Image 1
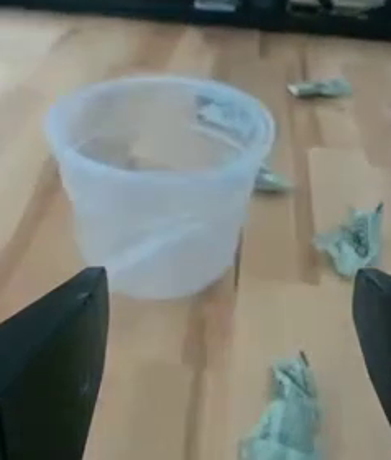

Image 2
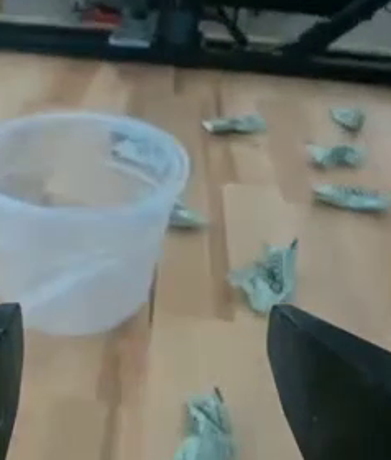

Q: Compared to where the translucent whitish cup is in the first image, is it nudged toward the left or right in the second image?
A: Left
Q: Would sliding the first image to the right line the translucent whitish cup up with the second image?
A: No
